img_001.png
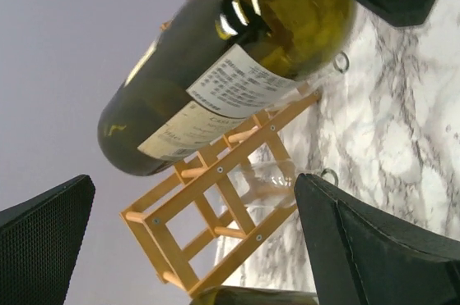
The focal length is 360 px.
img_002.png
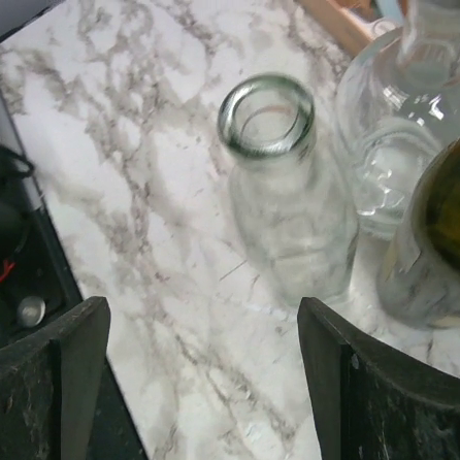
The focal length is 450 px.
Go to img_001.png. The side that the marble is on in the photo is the right.
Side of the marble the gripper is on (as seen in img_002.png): right
